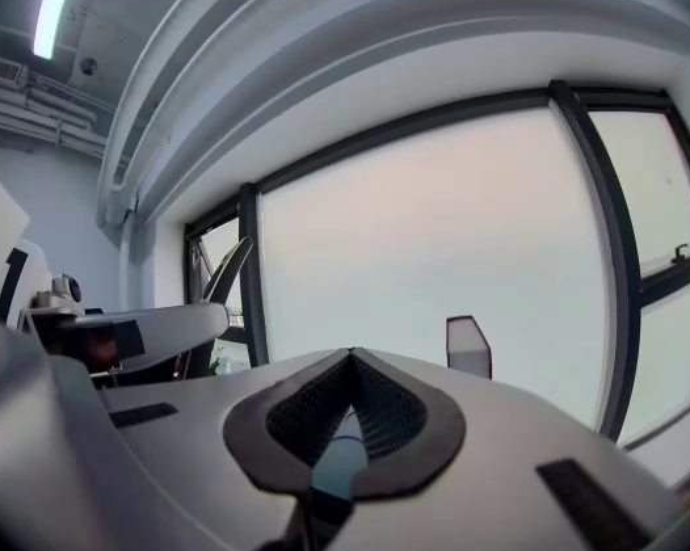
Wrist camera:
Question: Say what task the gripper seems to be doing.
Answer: No clear task; it's facing a window

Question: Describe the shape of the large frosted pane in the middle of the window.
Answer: Roughly rectangular, curved by lens distortion

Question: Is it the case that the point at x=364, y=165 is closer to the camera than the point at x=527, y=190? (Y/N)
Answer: N

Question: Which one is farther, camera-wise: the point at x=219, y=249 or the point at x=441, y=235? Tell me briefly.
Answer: That would be the point at x=219, y=249.

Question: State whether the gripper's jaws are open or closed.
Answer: Tips together, gap near the base

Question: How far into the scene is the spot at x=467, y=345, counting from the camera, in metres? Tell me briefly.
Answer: It's about 0.211 m away.

